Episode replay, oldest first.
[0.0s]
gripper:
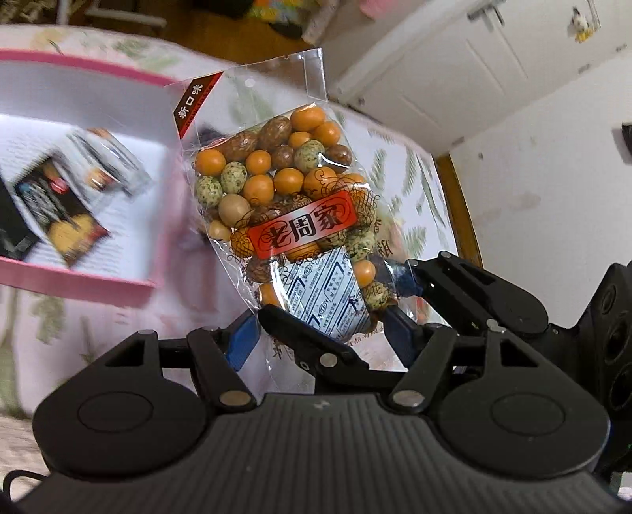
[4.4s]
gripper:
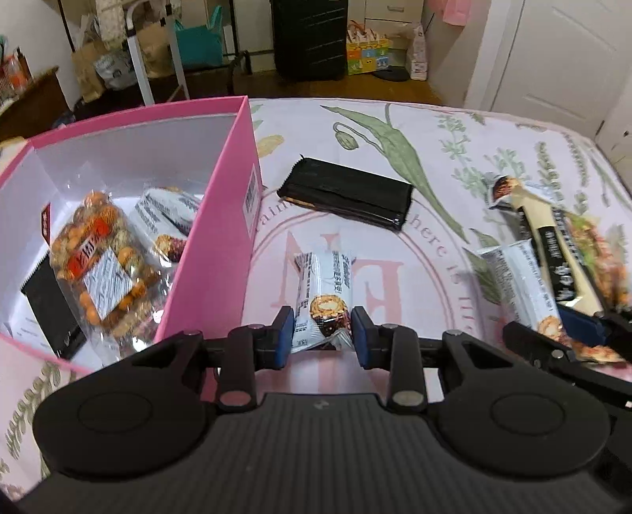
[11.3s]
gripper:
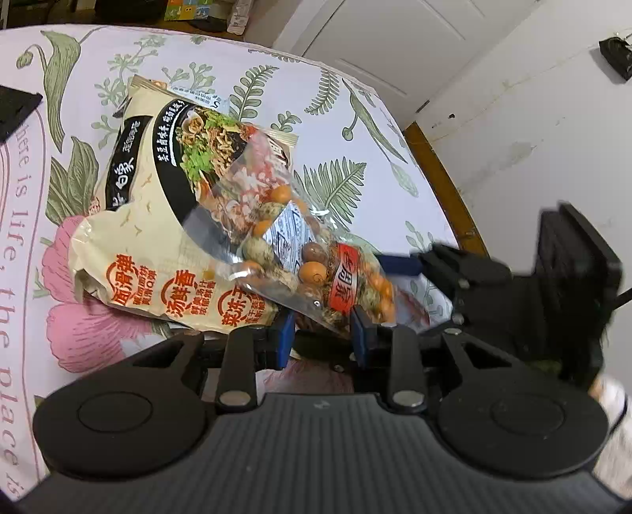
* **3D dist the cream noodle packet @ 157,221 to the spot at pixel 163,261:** 0.8 inches
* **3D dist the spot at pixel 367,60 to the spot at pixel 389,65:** 4.8 inches
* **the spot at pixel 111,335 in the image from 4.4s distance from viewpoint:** 6.7 inches
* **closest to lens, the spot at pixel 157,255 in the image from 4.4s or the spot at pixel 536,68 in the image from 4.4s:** the spot at pixel 157,255 in the image from 4.4s
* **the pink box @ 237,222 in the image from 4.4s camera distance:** 7.3 inches
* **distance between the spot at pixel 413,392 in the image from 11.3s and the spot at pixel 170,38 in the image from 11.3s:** 16.5 inches
